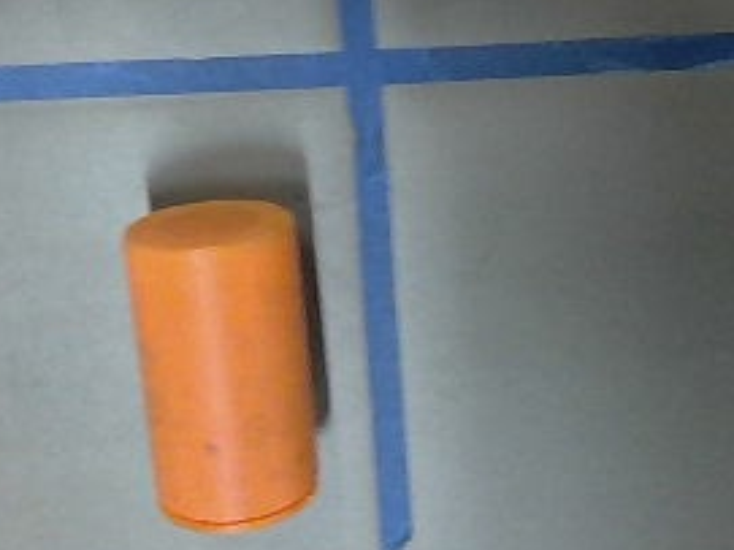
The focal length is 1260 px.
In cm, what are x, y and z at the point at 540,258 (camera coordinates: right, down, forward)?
(5.0, -0.5, 36.4)

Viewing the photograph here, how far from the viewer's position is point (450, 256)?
36.5cm

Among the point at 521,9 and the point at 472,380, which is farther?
the point at 472,380

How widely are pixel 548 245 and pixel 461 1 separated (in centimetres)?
7.5

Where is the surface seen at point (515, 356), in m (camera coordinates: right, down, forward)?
(0.044, 0.024, 0.375)

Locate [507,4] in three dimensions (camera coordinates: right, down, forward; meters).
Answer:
(0.039, -0.075, 0.339)

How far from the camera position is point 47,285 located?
1.217ft

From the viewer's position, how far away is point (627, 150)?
0.352m

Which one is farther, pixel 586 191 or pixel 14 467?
pixel 14 467

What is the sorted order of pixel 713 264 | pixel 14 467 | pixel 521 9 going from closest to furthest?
pixel 521 9, pixel 713 264, pixel 14 467

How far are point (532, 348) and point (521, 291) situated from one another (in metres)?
0.018

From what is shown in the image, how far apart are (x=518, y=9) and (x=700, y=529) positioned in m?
0.171

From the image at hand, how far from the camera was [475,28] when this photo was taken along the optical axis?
1.122ft

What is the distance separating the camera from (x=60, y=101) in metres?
0.352

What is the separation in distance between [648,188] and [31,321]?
183mm

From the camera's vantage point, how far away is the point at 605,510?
0.390 metres

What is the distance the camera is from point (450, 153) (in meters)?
0.355

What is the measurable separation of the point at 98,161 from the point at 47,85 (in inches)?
1.00

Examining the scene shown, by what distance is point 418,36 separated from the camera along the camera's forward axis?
343 mm

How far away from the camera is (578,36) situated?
342mm

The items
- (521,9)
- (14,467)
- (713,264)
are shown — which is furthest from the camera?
(14,467)

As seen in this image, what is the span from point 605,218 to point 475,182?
3.9cm

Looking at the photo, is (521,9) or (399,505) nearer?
(521,9)
